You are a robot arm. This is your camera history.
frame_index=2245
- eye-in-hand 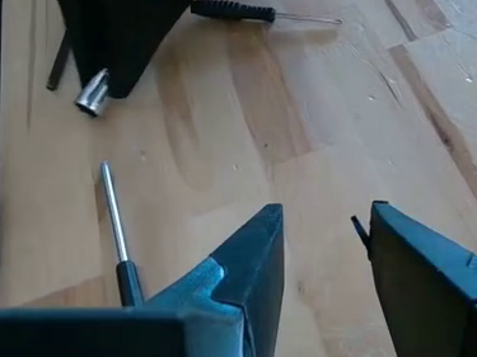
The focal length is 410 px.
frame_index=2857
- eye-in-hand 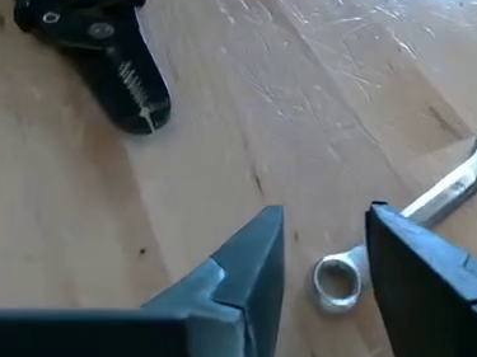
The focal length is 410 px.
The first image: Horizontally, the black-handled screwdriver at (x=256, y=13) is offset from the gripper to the left.
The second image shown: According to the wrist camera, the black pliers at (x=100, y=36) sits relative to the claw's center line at 4.2 cm up.
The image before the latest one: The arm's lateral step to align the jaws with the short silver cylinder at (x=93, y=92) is 12.5 cm to the left.
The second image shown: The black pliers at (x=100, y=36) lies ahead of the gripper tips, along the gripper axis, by 6.7 cm.
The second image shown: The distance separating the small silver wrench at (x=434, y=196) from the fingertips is 5.7 cm.
